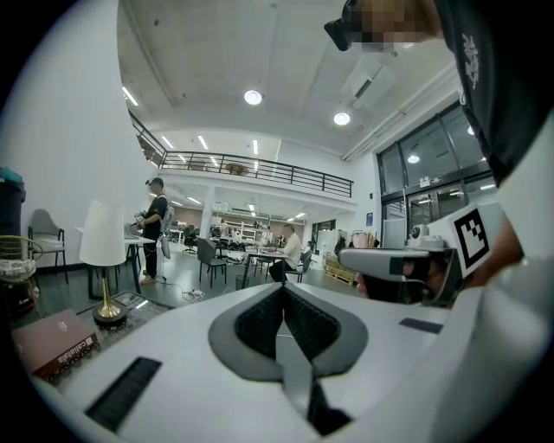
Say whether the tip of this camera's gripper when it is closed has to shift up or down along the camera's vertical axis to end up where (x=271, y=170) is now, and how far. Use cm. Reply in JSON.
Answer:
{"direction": "up", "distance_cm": 189.4}

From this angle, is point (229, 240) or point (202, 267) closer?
point (202, 267)

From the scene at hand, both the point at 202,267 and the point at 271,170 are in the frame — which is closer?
the point at 202,267

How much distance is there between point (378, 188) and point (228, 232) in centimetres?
538.4

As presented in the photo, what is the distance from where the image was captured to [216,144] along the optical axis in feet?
19.239

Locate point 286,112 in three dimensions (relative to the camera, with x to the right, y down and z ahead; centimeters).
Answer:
(30.9, -411.7, 409.3)

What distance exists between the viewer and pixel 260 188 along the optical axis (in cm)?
412.7

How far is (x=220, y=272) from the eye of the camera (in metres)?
2.714

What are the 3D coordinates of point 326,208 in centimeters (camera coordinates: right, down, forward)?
(194.3, -52.1, 510.1)

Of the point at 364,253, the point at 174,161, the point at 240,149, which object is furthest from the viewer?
the point at 240,149

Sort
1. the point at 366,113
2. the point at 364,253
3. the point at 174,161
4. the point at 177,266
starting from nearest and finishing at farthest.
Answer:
1. the point at 364,253
2. the point at 177,266
3. the point at 366,113
4. the point at 174,161

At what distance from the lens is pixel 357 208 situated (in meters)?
4.539

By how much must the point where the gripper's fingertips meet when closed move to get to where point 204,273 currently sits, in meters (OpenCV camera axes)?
(-1.587, 1.079, 2.356)

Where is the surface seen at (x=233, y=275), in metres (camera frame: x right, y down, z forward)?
(-1.012, 1.221, 2.704)

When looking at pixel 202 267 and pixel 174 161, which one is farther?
pixel 174 161

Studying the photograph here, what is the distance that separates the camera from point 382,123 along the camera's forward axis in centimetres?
283.2

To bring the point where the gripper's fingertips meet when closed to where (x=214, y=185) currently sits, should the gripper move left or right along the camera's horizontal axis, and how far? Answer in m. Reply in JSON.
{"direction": "left", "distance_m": 2.086}

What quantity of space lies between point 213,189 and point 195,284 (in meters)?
2.973

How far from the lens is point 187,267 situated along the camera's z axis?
2.579 m

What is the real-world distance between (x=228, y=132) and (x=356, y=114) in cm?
527.1

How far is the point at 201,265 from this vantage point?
6.757 feet

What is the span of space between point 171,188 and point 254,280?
5169mm

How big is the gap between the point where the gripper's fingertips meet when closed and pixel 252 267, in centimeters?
365.7

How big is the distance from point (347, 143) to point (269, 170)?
11.855ft

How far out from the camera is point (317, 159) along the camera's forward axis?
4.972 metres

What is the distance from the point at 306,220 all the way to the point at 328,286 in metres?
4.780

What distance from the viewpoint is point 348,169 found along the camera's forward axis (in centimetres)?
510.8
